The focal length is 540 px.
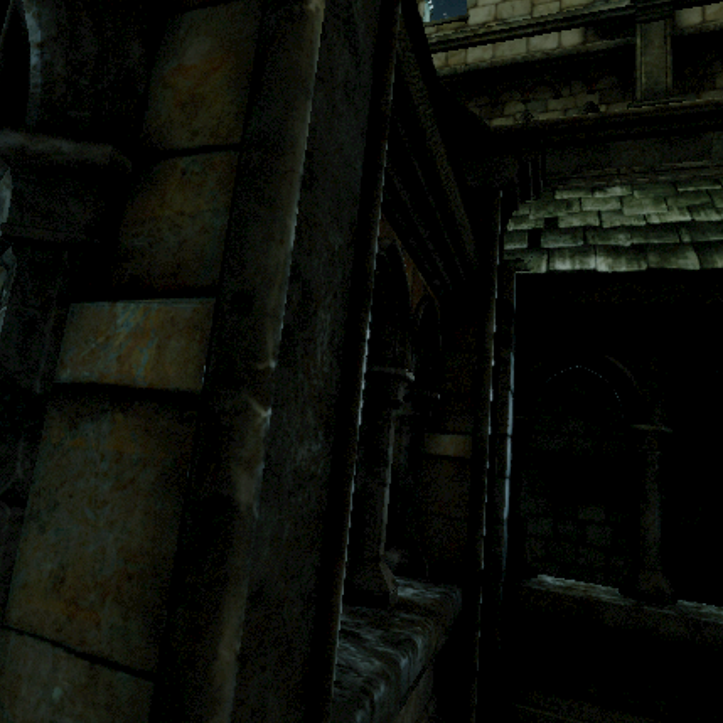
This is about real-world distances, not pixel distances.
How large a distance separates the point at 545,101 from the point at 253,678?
10.7m

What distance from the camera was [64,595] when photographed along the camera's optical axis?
0.85 metres

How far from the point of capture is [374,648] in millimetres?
2252

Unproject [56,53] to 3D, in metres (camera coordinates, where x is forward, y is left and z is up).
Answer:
(0.97, 0.58, 0.59)

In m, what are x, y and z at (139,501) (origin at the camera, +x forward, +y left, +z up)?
(0.84, 0.35, -0.22)

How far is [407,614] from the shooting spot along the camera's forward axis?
9.21 ft

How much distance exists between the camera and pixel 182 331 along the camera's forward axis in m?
0.88

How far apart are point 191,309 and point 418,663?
218 centimetres

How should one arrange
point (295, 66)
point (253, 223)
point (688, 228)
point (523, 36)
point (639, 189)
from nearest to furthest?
point (253, 223), point (295, 66), point (688, 228), point (639, 189), point (523, 36)

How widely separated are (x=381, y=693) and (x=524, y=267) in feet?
11.4

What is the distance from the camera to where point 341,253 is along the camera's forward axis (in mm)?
1154

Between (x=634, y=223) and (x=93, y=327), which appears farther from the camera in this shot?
(x=634, y=223)

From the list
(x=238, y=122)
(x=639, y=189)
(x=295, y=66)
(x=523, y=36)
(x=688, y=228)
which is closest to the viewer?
(x=295, y=66)

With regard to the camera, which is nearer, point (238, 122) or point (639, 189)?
point (238, 122)

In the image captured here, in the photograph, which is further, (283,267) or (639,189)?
(639,189)

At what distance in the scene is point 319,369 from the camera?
107 centimetres

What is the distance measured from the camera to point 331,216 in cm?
109

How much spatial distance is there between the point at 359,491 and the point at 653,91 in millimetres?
8948

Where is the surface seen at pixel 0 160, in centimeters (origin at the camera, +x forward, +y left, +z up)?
(93, 66, 37)

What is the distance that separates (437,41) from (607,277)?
8.00m

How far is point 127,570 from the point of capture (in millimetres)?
821

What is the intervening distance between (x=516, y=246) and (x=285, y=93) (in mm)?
4269

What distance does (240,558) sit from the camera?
751 millimetres
